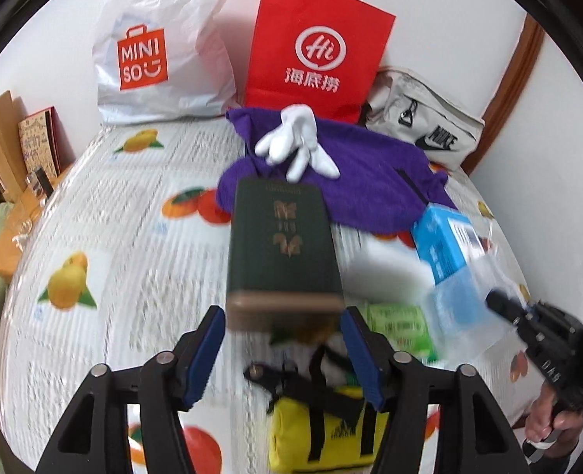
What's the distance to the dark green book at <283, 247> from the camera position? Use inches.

Approximately 6.5 in.

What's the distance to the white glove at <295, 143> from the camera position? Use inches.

Approximately 11.1 in.

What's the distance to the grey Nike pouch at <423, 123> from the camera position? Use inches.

Approximately 16.3 in.

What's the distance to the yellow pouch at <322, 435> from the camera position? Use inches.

Approximately 4.8 in.

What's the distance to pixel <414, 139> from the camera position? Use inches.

Approximately 17.4 in.

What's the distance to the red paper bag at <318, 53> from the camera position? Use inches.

Approximately 12.6 in.

